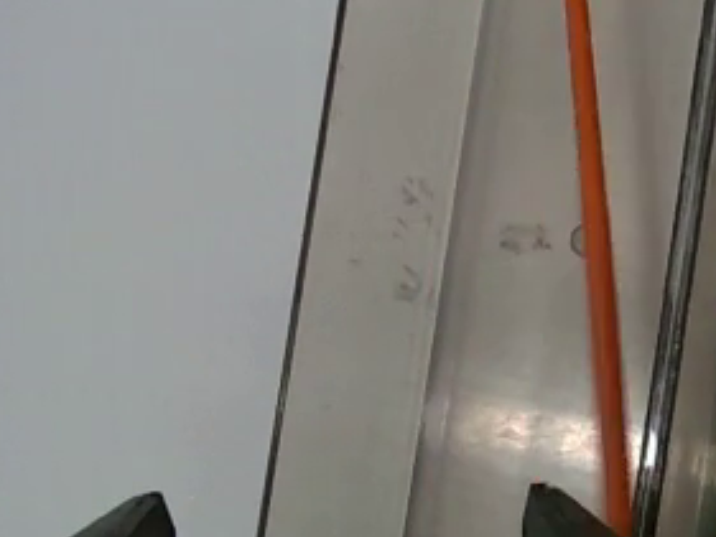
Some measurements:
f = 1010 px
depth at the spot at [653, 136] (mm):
231
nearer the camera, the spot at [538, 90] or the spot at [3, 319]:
spot at [538, 90]
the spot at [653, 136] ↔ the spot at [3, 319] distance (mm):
224
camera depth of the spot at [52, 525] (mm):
314
